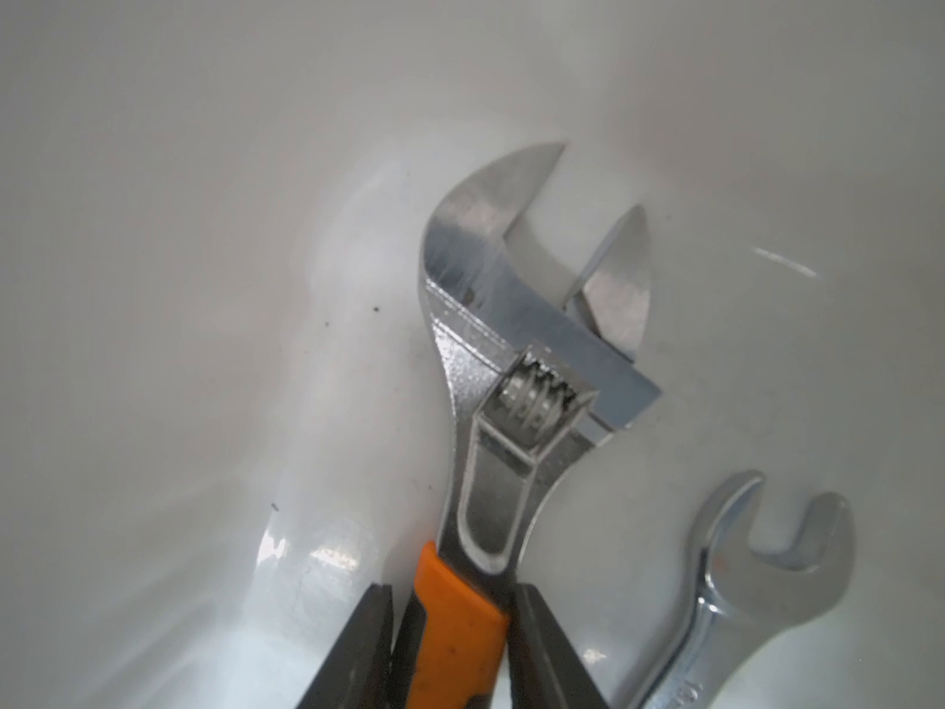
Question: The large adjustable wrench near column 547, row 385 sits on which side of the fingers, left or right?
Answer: Right.

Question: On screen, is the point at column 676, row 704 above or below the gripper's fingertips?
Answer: Below.

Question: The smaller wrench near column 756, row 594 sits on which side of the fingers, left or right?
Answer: Right.

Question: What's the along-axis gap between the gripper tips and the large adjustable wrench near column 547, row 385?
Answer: Around 14 millimeters.

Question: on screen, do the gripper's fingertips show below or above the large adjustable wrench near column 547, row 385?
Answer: Below.

